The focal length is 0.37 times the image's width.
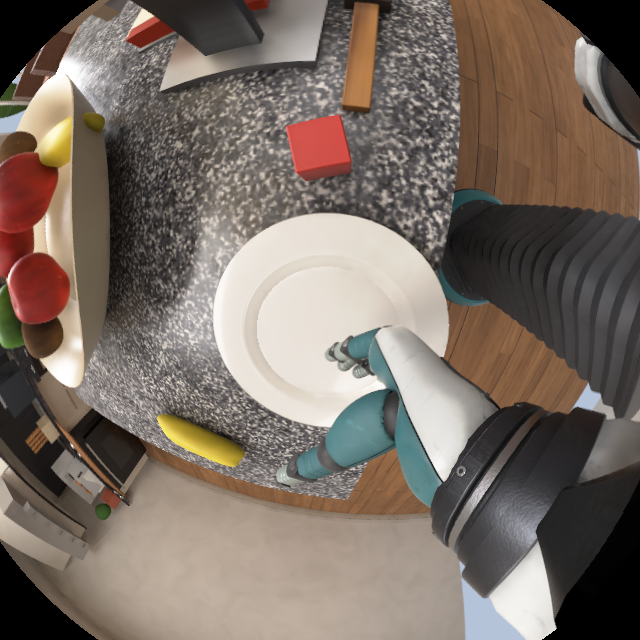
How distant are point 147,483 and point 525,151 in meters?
5.334

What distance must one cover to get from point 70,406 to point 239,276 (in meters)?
2.859

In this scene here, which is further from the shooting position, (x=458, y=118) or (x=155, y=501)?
(x=155, y=501)

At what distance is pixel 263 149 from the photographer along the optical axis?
20.8cm

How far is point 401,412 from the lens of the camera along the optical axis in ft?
0.265

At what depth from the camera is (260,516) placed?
7.586 feet

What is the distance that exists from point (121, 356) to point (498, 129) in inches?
72.70

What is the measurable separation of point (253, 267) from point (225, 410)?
10.87 inches

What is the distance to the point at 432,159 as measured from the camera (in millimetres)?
192

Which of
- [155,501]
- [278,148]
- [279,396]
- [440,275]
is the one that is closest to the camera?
[278,148]

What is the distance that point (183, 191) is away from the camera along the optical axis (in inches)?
9.21

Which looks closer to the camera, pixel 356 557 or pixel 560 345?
pixel 560 345

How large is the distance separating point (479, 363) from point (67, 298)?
1.894 metres

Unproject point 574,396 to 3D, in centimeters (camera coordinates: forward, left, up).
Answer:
(134.0, -273.5, -82.2)

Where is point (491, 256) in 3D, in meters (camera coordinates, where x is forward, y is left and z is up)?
(0.534, -0.495, 0.183)

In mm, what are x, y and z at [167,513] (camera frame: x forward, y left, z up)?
(1943, 2095, -2658)

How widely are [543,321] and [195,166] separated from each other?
2.444ft

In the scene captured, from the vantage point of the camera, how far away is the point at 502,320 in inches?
46.05

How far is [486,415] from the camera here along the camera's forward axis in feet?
0.200

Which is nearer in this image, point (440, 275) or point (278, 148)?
point (278, 148)

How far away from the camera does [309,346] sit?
0.975 feet

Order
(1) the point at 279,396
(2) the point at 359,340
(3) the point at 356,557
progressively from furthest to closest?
(3) the point at 356,557 > (1) the point at 279,396 > (2) the point at 359,340

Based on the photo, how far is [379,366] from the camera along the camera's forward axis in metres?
0.116
